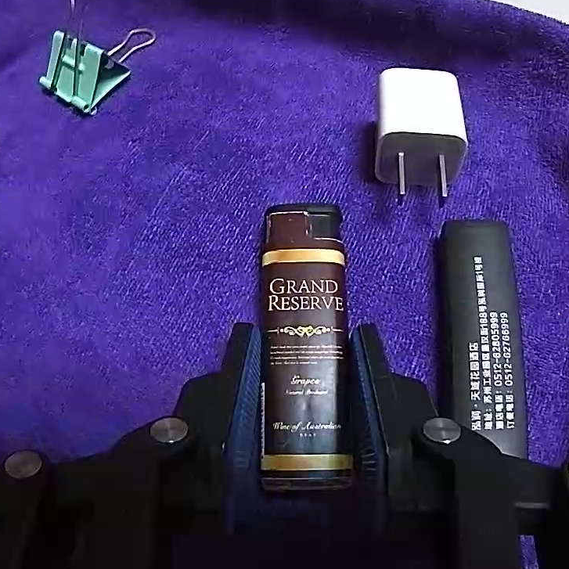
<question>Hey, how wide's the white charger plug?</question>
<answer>Approx. 1.1 inches</answer>
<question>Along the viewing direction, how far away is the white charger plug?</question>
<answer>Approx. 5.3 inches</answer>
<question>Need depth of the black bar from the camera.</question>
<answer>Approx. 4.6 inches</answer>
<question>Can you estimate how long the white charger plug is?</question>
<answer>Approx. 1.5 inches</answer>
